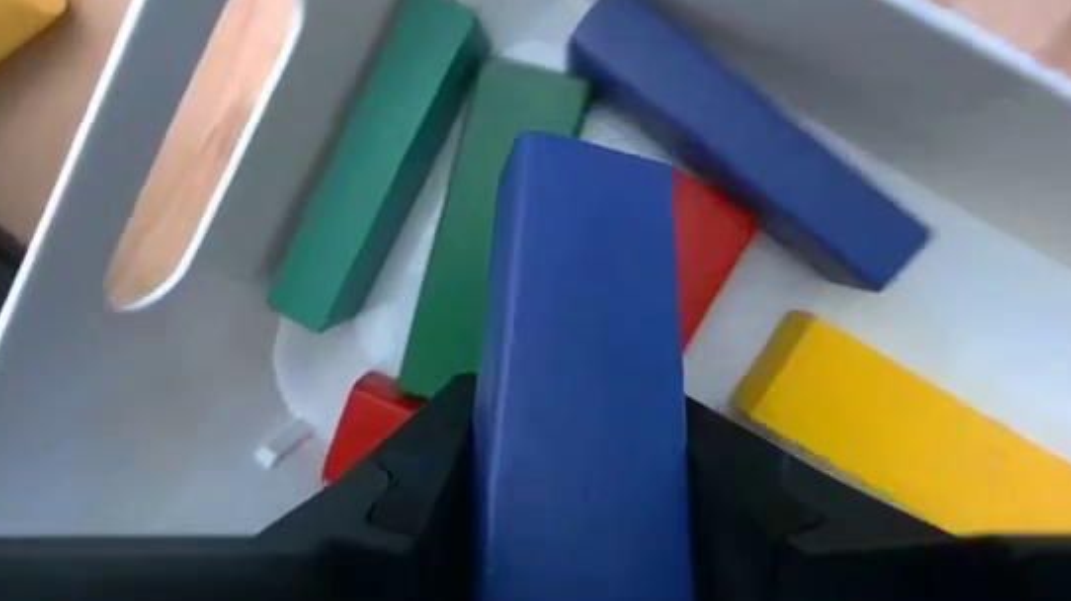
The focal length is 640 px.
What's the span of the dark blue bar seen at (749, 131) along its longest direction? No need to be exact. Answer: 3 inches
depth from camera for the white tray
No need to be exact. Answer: 4 inches
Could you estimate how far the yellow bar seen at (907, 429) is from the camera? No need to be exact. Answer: 5 inches
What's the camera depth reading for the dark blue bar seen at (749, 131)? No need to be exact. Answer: 5 inches
